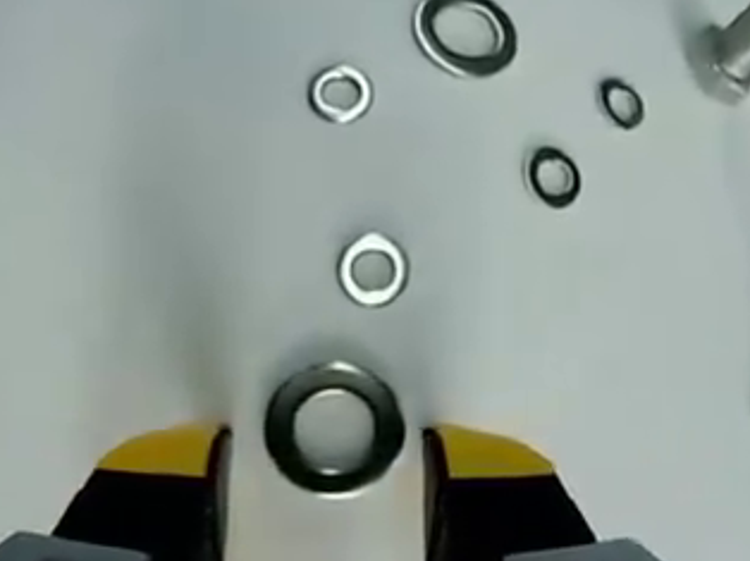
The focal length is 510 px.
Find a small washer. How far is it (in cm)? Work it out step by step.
Location: (345, 75)
Opposite edges: (309, 94), (371, 94)
Size in pixels = 371 - 309 = 62 px
True size ≈ 1.8 cm
Distance = focal length * true size / size in pixels = 510 * 1.8 / 62 = 14.8 cm
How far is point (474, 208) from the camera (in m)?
0.14
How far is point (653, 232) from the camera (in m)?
0.13
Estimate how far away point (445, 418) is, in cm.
12.0
